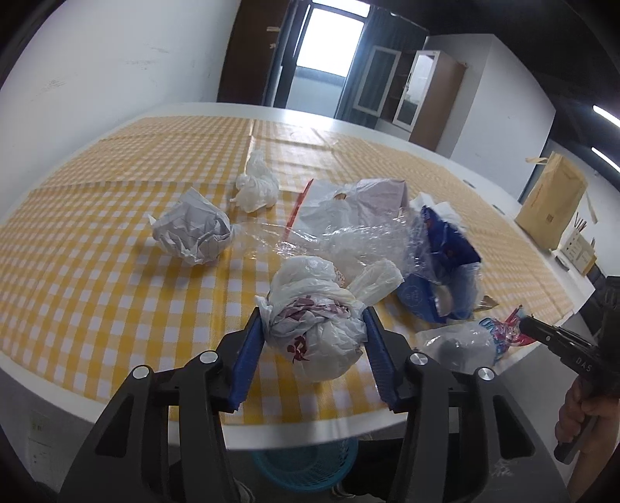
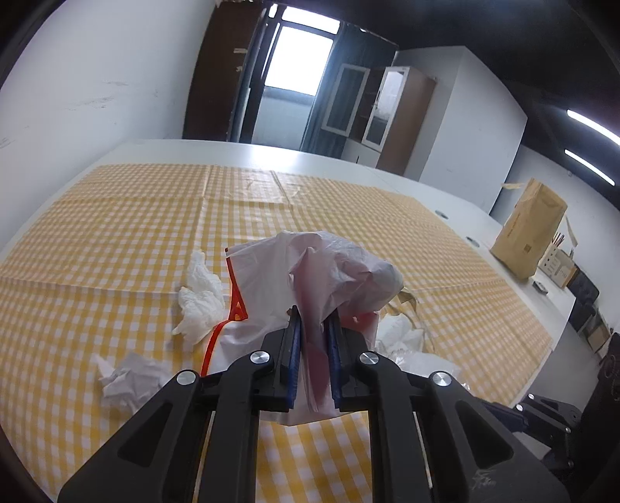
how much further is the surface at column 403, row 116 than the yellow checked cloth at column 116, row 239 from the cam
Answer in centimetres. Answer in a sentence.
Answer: From the viewpoint, the surface at column 403, row 116 is farther than the yellow checked cloth at column 116, row 239 by approximately 183.3 cm.
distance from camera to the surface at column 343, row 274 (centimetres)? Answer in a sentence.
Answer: The distance between the lens and the surface at column 343, row 274 is 11.0 cm.
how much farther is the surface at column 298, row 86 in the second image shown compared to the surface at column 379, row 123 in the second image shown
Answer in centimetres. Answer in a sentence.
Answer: Relative to the surface at column 379, row 123 in the second image shown, the surface at column 298, row 86 in the second image shown is further back by 52.9 cm.
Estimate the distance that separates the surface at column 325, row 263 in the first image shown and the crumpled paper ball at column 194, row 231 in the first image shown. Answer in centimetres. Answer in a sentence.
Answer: From the surface at column 325, row 263 in the first image shown to the crumpled paper ball at column 194, row 231 in the first image shown it is 10.1 cm.
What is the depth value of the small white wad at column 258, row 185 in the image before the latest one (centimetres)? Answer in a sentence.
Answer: The camera is separated from the small white wad at column 258, row 185 in the image before the latest one by 23.5 cm.
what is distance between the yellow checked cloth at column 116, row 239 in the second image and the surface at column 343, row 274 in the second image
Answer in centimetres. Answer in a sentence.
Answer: The real-world distance between the yellow checked cloth at column 116, row 239 in the second image and the surface at column 343, row 274 in the second image is approximately 36.8 cm.
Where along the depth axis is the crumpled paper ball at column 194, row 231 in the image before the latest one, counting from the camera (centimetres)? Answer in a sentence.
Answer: The distance from the camera to the crumpled paper ball at column 194, row 231 in the image before the latest one is 15.7 cm.
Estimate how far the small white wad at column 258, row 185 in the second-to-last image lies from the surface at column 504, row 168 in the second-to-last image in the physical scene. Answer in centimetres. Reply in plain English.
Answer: Straight-line distance, the surface at column 504, row 168 in the second-to-last image to the small white wad at column 258, row 185 in the second-to-last image: 338.3 cm.
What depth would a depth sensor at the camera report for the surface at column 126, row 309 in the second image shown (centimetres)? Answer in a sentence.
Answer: The surface at column 126, row 309 in the second image shown appears at a camera distance of 20.6 cm.
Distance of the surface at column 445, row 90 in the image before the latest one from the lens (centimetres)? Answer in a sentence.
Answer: The surface at column 445, row 90 in the image before the latest one is at a depth of 182.4 cm.
